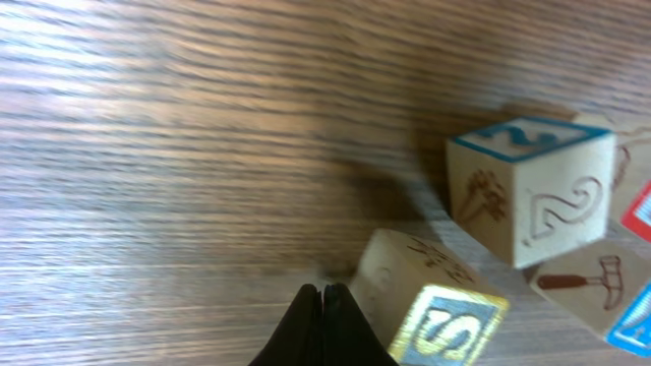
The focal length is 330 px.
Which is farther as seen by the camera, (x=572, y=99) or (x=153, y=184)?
(x=572, y=99)

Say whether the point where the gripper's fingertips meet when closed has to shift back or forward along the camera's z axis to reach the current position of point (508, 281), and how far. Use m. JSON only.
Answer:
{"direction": "forward", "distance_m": 0.035}

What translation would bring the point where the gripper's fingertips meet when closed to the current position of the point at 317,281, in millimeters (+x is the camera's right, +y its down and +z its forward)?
(-2, -2, 13)

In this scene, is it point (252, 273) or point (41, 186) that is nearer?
point (41, 186)

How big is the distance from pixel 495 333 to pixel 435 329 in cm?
7.3

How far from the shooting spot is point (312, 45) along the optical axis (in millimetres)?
85

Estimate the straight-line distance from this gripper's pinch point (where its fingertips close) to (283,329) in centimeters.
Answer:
3.1

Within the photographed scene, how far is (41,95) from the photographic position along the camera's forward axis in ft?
0.24

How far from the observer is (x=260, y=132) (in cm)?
8.9

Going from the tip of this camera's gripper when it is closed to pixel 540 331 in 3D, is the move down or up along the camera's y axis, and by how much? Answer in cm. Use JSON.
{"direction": "down", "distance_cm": 3.2}

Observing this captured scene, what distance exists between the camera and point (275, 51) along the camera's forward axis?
83 mm

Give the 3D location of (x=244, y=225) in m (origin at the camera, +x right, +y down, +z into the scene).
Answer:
(-0.024, 0.012, 0.096)

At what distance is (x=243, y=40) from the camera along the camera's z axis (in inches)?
3.18

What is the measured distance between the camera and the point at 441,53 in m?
0.09

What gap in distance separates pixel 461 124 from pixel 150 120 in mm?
88

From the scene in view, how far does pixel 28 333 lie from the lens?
92 millimetres

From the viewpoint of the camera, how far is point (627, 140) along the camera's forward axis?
94mm

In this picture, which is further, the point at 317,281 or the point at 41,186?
the point at 317,281

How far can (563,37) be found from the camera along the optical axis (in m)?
0.10

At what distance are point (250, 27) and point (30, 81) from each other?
51mm

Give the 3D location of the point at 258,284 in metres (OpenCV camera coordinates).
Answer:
(-0.022, 0.032, 0.104)

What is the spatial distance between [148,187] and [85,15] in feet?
0.14

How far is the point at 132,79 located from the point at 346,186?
0.06 metres

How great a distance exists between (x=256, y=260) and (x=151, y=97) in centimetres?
5.4

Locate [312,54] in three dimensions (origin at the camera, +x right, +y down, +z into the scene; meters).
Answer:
(-0.004, -0.034, 0.086)
